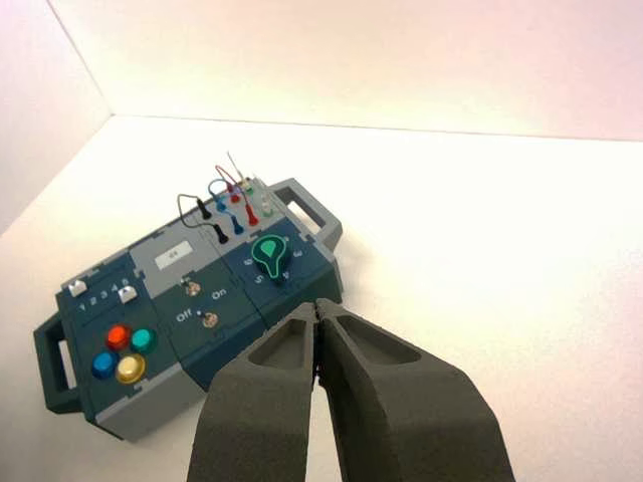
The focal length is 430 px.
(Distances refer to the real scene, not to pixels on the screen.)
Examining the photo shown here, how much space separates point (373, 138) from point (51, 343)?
587mm

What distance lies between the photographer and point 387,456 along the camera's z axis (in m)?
0.073

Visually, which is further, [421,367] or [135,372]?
[135,372]

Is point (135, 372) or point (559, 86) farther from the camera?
point (559, 86)

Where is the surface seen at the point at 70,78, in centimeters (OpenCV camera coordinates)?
(-53.7, -34.9, 87.2)

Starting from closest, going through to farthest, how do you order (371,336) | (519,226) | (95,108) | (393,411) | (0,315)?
(393,411) → (371,336) → (519,226) → (0,315) → (95,108)

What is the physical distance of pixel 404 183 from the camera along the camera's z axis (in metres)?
0.684

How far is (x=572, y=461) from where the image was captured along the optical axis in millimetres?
415

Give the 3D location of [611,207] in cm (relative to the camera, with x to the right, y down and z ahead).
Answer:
(38.2, -4.5, 59.0)

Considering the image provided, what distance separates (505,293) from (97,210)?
0.698 meters

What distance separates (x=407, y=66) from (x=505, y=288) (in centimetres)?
37.0

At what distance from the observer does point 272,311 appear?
478 millimetres

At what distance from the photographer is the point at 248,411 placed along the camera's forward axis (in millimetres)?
71

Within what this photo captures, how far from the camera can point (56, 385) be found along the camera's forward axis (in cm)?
45.4

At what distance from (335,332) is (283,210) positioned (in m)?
0.462

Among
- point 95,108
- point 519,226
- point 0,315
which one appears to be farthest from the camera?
point 95,108

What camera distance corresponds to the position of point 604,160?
0.644 meters

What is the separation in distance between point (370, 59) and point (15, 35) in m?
0.658

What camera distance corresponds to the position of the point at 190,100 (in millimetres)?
879

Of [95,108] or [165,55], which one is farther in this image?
[95,108]

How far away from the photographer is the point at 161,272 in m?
0.531

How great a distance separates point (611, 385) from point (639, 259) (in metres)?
0.173

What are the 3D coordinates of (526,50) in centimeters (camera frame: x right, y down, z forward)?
(28.2, -26.4, 60.6)
